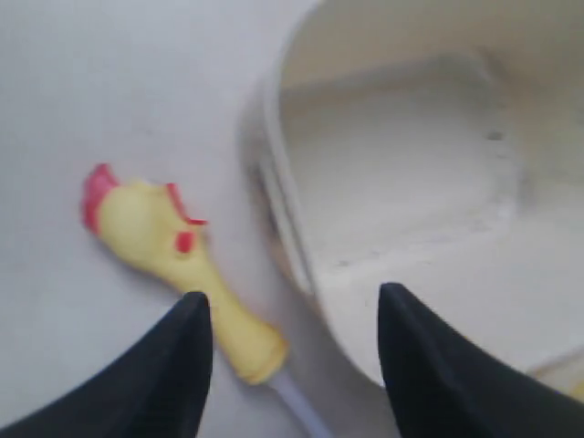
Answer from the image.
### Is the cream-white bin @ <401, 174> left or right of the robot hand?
right

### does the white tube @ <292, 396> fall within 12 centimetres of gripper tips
no

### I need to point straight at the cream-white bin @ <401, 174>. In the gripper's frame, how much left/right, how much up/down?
right 92 millimetres, down 34 millimetres

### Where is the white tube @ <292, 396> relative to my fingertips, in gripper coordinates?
right 2 millimetres, down 194 millimetres, forward 178 millimetres

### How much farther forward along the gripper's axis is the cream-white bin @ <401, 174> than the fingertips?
about 249 millimetres

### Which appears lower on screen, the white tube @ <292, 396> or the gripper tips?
the white tube @ <292, 396>

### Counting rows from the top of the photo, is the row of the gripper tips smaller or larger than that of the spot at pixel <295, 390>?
smaller

